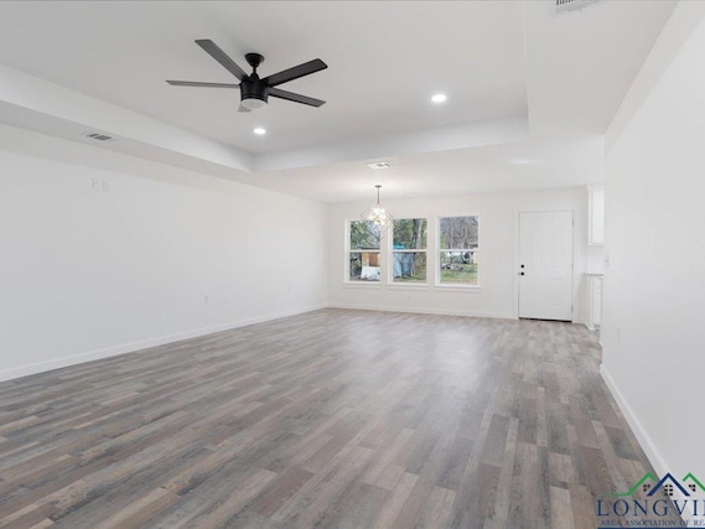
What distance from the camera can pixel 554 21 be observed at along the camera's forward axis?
216 centimetres

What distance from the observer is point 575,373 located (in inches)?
156

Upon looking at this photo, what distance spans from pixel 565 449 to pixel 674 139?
72.2 inches

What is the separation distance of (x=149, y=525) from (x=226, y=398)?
5.05ft

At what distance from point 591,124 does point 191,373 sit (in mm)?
4694

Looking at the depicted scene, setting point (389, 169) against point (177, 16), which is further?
point (389, 169)

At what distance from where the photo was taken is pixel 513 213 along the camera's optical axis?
25.3ft

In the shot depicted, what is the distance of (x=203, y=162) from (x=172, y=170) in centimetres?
57

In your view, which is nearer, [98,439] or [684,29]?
[684,29]

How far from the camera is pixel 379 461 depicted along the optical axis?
222cm

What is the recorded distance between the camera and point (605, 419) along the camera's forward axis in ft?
9.26

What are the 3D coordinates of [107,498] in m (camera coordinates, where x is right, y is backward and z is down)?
(-1.20, -1.86, 1.15)

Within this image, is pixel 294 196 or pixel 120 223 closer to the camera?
pixel 120 223

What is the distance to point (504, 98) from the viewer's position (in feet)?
12.5

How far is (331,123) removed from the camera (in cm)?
451

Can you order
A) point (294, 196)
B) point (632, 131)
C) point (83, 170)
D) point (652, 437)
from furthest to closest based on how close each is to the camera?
point (294, 196), point (83, 170), point (632, 131), point (652, 437)

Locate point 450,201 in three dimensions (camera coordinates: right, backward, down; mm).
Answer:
(2079, -8227, -1345)

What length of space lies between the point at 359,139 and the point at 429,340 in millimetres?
2953

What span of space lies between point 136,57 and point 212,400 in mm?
2852

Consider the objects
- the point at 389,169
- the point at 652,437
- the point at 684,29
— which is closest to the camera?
the point at 684,29

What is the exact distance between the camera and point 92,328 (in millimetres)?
4427

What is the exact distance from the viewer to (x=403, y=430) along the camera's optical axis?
263cm

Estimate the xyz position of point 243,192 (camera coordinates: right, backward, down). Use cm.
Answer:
(-193, -673, -127)
